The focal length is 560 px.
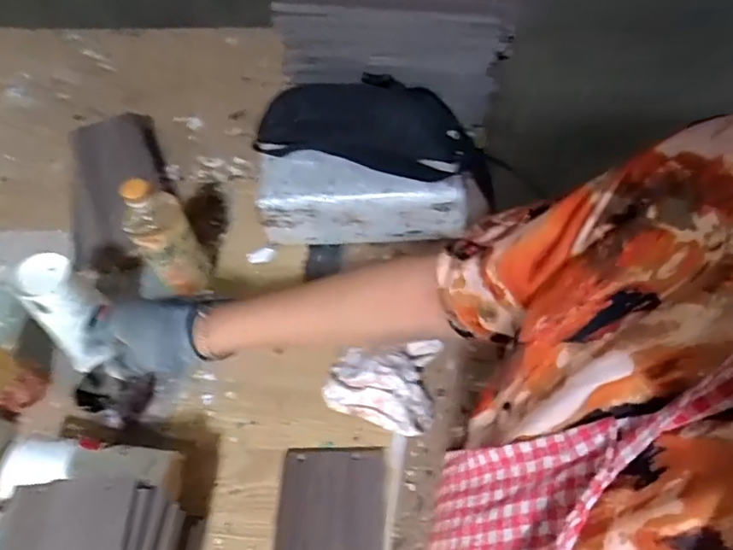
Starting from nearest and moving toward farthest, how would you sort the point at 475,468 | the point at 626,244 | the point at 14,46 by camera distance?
the point at 626,244, the point at 475,468, the point at 14,46

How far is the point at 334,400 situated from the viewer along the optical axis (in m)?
0.665

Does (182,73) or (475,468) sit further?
(182,73)

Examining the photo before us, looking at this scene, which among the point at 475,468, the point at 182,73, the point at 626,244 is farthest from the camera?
the point at 182,73

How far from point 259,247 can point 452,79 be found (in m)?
0.389

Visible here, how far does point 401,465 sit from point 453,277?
311mm

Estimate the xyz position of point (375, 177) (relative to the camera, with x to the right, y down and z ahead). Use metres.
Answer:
(0.013, -0.137, 0.779)

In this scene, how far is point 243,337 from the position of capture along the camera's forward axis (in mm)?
518

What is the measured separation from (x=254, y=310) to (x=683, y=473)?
392 mm

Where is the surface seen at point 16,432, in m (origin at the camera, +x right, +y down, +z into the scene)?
(-0.445, 0.201, 0.708)

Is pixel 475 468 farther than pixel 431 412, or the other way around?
pixel 431 412

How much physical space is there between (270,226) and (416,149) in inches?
9.25

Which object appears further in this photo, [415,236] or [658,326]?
[415,236]

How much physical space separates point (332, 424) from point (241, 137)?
58.6 cm

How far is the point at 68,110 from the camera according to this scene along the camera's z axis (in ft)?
3.647

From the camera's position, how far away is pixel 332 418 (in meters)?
0.676

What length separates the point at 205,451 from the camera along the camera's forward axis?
67.5cm

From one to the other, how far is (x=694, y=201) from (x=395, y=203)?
0.560 m

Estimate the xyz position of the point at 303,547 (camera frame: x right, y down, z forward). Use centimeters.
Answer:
(-6.5, 28.0, 57.2)

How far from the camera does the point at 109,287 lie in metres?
0.858

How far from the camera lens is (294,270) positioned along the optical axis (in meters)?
0.830

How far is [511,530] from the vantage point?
0.801 ft

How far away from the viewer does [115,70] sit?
1.161 m
